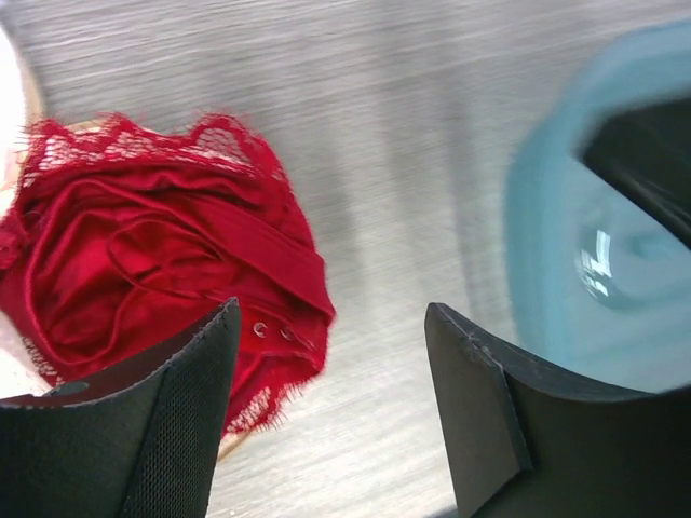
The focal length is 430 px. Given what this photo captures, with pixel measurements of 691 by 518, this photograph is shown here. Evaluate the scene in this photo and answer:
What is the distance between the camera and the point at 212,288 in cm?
18.6

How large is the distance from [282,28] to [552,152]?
0.607ft

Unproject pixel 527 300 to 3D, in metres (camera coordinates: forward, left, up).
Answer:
(0.286, -0.122, -0.027)

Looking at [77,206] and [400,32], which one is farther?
[400,32]

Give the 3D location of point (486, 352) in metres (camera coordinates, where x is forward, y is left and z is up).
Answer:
(0.098, -0.032, -0.021)

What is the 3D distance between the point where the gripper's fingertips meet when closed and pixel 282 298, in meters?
0.032

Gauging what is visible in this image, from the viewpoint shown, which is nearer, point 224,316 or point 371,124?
point 224,316

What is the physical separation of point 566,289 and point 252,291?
22.4cm

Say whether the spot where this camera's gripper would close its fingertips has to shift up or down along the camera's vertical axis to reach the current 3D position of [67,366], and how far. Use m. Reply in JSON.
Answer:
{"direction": "down", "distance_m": 0.027}

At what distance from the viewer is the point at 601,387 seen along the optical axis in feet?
0.242

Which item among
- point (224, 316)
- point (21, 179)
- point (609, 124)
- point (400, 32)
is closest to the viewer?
point (609, 124)

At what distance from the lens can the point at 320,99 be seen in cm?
23.8

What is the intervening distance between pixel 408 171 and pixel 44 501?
0.759 ft

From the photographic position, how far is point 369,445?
271mm

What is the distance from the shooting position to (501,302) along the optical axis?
28.2 centimetres

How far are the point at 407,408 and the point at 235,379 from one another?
13.3 centimetres

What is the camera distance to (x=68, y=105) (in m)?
0.210

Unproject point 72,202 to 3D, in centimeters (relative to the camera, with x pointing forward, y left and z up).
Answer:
(16.1, 10.5, 2.3)

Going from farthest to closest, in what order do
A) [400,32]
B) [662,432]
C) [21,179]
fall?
[400,32] > [21,179] > [662,432]

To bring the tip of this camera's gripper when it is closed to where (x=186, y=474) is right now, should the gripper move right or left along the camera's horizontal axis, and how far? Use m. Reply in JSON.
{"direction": "left", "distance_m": 0.034}

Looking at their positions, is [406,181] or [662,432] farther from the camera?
[406,181]

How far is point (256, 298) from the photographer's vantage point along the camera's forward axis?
17.5cm

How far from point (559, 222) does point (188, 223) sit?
238mm

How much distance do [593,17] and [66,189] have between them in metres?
0.318

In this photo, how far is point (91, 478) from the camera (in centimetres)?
6.1

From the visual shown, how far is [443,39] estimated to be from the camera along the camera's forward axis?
251 millimetres

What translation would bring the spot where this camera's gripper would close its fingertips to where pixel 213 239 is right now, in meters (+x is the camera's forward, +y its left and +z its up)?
(0.014, 0.048, 0.027)
